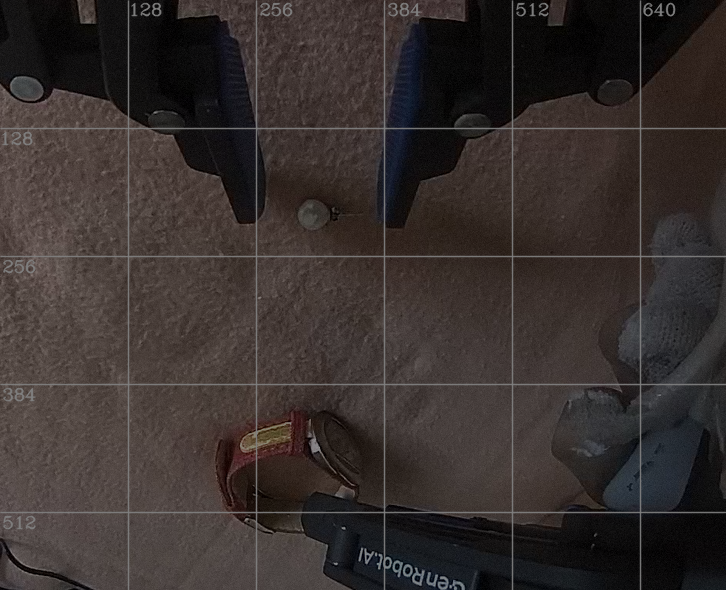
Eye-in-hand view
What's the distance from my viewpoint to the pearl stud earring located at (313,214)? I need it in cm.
Depth: 13.6 centimeters.
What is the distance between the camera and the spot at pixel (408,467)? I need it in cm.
Roughly 20.2 centimeters.
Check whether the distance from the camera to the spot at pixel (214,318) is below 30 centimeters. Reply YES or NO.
YES.
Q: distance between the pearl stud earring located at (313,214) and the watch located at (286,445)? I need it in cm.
I get 8.2 centimeters.
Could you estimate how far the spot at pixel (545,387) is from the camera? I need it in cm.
Approximately 19.3 centimeters.
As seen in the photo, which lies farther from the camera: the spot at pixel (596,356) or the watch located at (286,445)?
The spot at pixel (596,356), by depth.
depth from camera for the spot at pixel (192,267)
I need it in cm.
Roughly 14.0 centimeters.
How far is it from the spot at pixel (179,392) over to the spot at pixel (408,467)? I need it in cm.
10.5 centimeters or so.
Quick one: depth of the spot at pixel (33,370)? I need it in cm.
Somewhere near 14.6 centimeters.
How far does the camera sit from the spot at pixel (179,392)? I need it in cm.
The spot at pixel (179,392) sits about 16.3 centimeters away.
